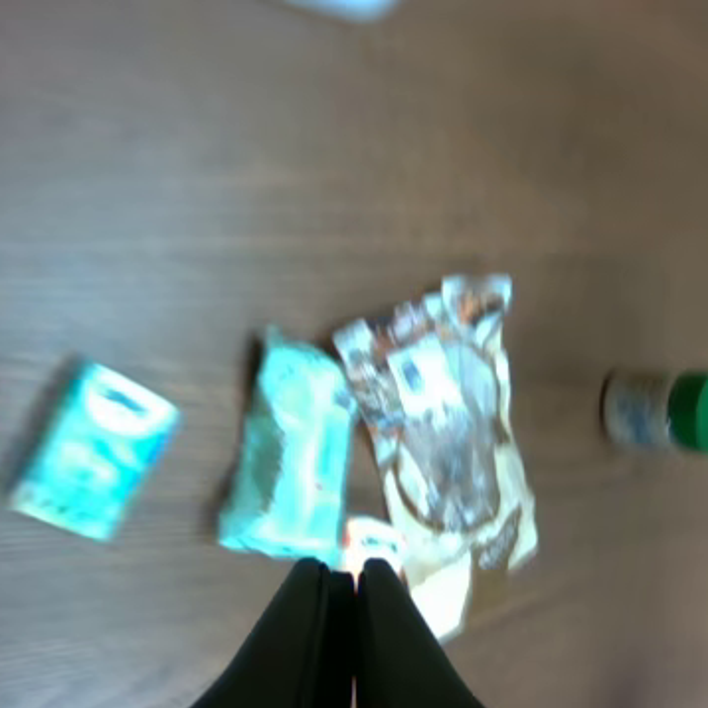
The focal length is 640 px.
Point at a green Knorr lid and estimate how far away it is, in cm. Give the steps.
Position in the image: (705, 392)
Edges: (704, 372), (704, 451)
Span in pixels = 451 - 372 = 79 px
Real span ≈ 6.1 cm
Depth = focal length × real span / span in pixels = 640 × 6.1 / 79 = 49.4 cm
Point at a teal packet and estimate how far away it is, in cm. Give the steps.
Position in the image: (105, 438)
Edges: (59, 524), (133, 385)
Span in pixels = √((133 - 59)² + (524 - 385)²) = 157 px
Real span ≈ 7.0 cm
Depth = focal length × real span / span in pixels = 640 × 7.0 / 157 = 28.5 cm
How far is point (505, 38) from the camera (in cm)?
47.8
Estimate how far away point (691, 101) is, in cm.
62.3
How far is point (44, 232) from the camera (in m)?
0.307
